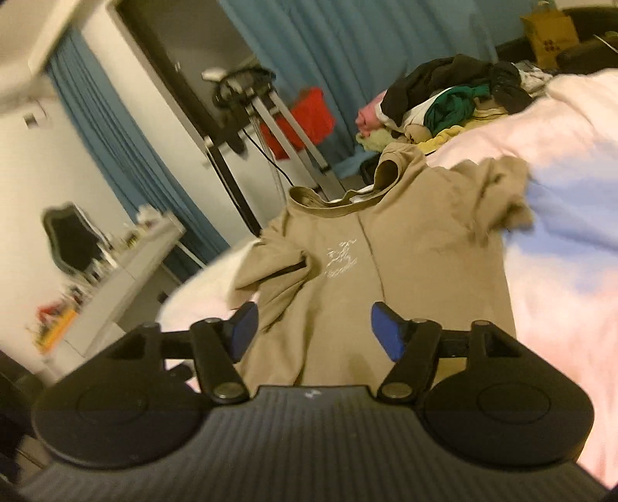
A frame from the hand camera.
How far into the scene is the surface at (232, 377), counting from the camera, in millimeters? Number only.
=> 63
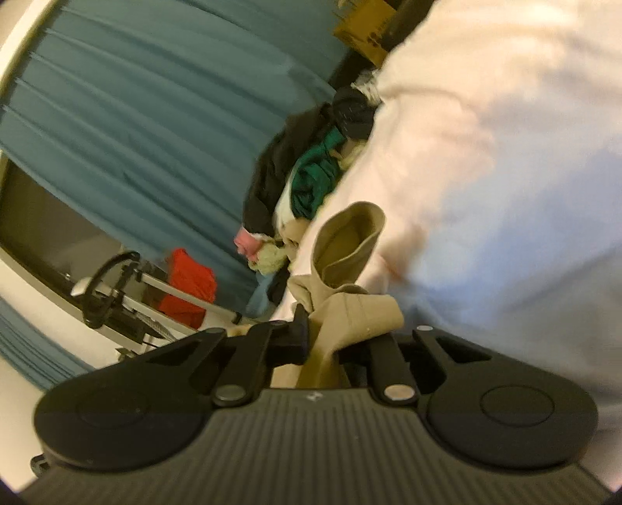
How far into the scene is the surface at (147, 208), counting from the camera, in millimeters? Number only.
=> 1149
